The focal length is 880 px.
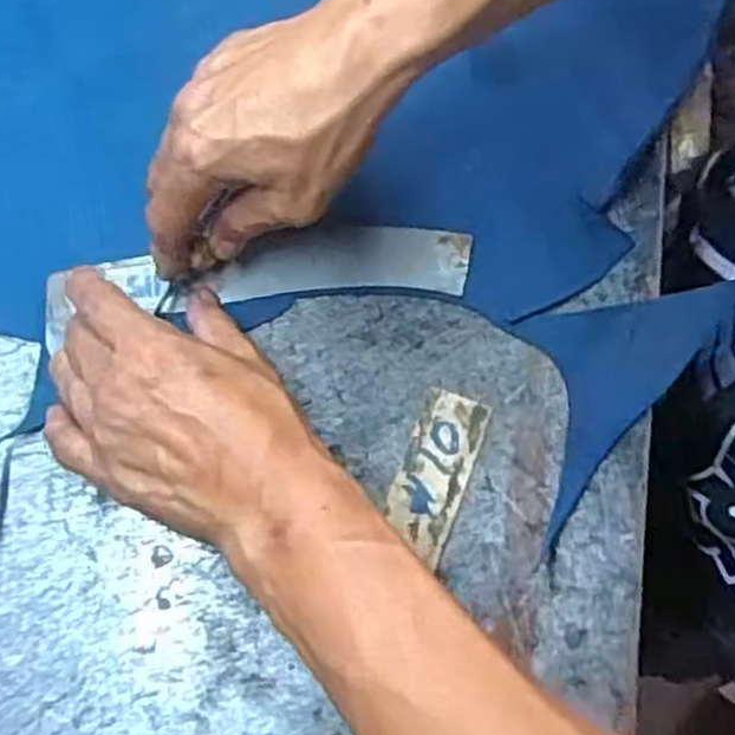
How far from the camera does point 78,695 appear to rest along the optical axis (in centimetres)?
39.6

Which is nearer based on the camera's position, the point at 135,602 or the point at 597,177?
the point at 135,602

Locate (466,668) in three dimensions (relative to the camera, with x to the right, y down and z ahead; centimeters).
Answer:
(2.8, 8.8, 27.5)

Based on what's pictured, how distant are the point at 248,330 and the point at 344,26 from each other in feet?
0.538

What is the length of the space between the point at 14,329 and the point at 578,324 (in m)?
0.278

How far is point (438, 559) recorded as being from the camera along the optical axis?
41.3 centimetres

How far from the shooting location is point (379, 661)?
0.283 metres

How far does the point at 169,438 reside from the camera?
344 mm

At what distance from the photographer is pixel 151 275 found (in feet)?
1.423

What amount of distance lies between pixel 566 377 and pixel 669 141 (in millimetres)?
140

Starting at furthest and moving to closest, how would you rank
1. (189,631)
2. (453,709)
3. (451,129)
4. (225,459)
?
(451,129) > (189,631) > (225,459) > (453,709)

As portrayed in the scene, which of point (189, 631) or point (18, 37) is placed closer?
point (189, 631)

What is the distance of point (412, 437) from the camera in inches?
16.70

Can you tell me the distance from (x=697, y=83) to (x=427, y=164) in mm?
151

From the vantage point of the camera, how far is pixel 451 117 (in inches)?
17.47

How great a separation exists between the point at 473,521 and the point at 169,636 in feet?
0.481

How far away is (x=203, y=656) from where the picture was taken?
40.1 cm

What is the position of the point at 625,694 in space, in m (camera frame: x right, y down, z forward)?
(0.108, 0.137, 0.399)

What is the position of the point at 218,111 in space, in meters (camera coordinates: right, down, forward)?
(-0.060, -0.102, 0.342)

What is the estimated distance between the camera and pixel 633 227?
0.448 m

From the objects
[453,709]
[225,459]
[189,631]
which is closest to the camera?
[453,709]

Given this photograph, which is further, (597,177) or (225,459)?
(597,177)
